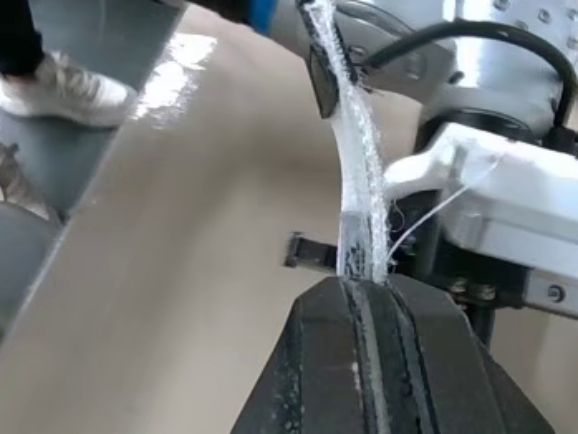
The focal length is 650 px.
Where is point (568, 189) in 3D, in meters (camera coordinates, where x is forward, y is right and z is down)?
(0.169, 0.074, -0.007)

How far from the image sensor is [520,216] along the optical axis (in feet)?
0.57

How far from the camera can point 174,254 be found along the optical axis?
29.0cm

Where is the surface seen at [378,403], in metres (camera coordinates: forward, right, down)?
(0.062, 0.009, 0.018)

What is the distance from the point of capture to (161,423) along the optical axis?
0.25 meters

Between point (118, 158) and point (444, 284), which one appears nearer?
point (444, 284)

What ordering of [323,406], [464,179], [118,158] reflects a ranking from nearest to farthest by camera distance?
[323,406] → [464,179] → [118,158]

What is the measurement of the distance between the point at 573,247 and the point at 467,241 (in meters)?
0.03

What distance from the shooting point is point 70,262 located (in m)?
0.29

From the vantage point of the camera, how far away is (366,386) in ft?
0.21

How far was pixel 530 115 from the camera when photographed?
0.23 meters

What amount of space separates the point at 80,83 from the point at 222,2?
39.66 inches

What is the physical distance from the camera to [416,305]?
0.08 meters

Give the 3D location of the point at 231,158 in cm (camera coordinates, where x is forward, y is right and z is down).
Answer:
(31.6, -2.8, -2.8)

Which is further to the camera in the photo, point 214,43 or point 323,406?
point 214,43

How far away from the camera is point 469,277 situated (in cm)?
19.9

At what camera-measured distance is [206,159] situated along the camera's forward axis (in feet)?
1.03

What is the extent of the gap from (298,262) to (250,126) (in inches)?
4.24

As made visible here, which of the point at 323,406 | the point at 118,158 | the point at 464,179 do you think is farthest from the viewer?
the point at 118,158

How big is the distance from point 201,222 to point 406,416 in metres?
0.24

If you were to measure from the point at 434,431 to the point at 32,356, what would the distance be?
238 mm

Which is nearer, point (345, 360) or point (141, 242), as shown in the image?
point (345, 360)

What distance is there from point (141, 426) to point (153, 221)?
0.09 m
